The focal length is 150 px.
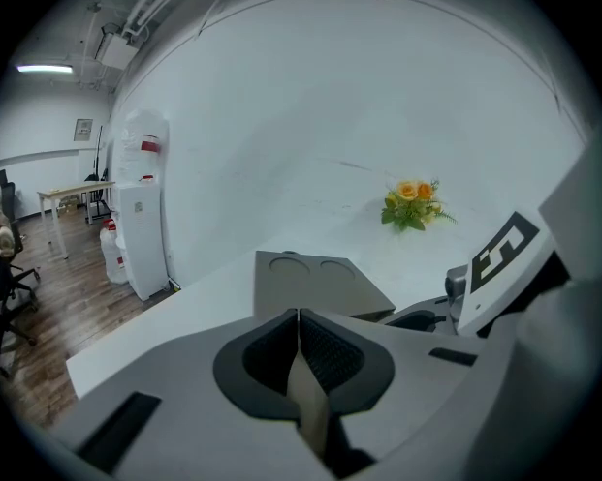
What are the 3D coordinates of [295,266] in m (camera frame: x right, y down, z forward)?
(-0.011, 0.051, 0.279)

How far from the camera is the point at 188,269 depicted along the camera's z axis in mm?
775

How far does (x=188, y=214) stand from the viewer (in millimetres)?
662

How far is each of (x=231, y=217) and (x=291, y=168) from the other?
322 millimetres

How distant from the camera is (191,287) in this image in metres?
0.211

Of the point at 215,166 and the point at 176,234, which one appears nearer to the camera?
the point at 215,166

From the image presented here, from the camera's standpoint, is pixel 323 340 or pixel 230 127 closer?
pixel 323 340

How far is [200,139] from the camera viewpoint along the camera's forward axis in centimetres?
53.6

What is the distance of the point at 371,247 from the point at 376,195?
167mm

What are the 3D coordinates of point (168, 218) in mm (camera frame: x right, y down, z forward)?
(-847, -144, 736)

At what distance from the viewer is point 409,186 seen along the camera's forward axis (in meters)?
0.245

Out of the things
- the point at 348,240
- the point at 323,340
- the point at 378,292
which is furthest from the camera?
the point at 348,240

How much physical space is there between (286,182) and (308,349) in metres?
0.479

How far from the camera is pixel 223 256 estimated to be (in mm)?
649

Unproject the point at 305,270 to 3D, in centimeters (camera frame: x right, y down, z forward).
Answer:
(0.9, 5.7, 27.5)

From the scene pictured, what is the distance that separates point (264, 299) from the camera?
0.594 ft

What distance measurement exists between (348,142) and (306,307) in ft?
1.510

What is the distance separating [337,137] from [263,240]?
0.445 metres

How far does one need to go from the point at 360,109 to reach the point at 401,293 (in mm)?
563

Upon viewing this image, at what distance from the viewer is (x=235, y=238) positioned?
0.601 metres

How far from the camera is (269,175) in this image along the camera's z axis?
1.604 ft

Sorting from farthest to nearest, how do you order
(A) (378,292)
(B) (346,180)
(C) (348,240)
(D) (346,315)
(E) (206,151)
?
1. (E) (206,151)
2. (C) (348,240)
3. (B) (346,180)
4. (A) (378,292)
5. (D) (346,315)

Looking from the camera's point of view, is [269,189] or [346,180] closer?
[346,180]
